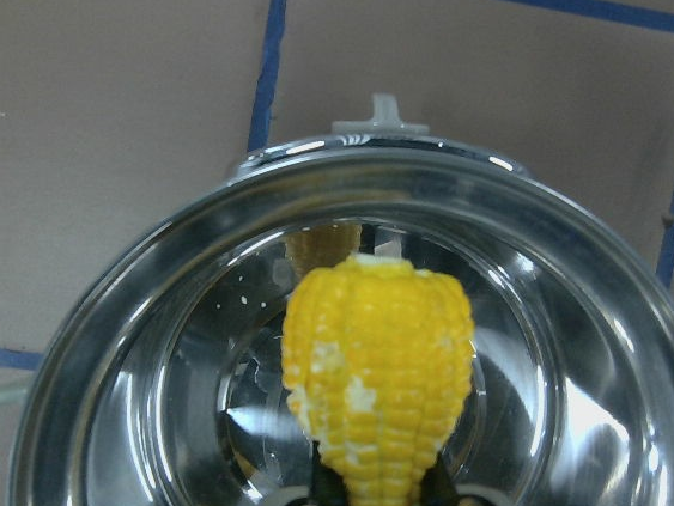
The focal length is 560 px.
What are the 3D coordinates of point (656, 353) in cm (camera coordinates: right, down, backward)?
(10.8, 3.4, -18.8)

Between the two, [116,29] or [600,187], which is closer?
[116,29]

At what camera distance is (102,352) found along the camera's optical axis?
0.178 metres

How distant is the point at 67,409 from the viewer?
0.176 meters

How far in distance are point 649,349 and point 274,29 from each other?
0.756 feet

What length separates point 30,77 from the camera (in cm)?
28.9

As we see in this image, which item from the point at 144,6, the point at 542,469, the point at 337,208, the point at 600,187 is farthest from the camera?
the point at 600,187

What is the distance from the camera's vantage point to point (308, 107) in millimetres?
299

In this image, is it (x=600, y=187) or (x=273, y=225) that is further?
(x=600, y=187)

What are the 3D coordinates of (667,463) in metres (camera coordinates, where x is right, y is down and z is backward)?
(0.117, 0.075, -0.197)

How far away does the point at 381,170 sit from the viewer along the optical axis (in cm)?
17.2

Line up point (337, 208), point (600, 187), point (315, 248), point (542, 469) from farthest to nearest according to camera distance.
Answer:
point (600, 187), point (542, 469), point (315, 248), point (337, 208)

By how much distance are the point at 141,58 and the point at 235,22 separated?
2.06 inches

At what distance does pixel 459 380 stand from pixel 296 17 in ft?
0.752

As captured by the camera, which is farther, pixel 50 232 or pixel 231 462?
pixel 50 232

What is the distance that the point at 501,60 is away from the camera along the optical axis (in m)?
0.302

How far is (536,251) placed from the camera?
0.191 meters

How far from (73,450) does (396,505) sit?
0.380ft

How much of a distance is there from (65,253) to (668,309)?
11.04 inches

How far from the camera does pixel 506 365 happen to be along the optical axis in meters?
0.265

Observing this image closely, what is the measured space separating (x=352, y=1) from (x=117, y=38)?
4.89 inches

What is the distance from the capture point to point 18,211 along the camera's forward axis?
0.966ft

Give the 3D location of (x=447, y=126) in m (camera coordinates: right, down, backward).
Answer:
(0.060, -0.069, -0.304)
